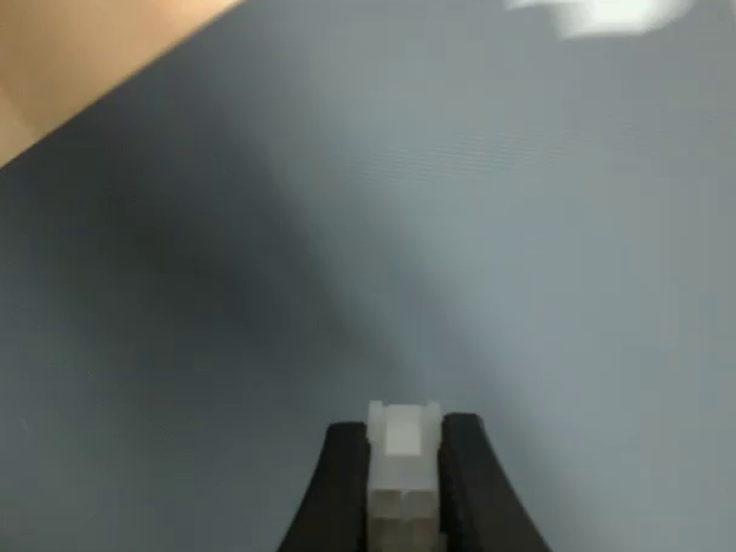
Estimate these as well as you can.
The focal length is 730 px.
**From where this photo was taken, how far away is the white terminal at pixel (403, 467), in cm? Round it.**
10

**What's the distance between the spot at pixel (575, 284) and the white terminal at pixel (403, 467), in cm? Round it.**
8

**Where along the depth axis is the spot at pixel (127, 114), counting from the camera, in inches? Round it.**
6

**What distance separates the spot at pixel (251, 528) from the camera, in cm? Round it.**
17

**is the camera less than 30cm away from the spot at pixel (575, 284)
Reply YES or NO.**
YES.

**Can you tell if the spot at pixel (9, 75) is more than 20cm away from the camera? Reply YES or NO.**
NO.

